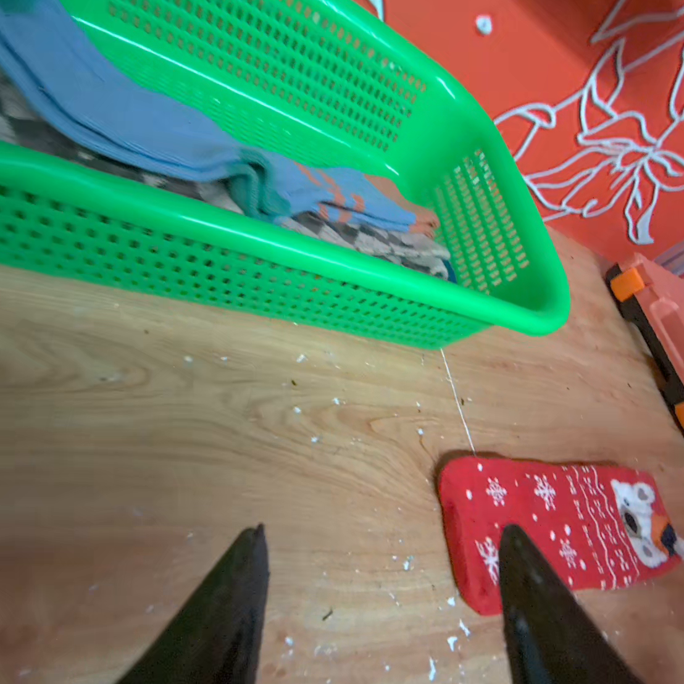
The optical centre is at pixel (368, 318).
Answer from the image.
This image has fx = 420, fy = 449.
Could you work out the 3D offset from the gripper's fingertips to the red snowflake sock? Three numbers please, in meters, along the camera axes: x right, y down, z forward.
(0.164, 0.095, 0.226)
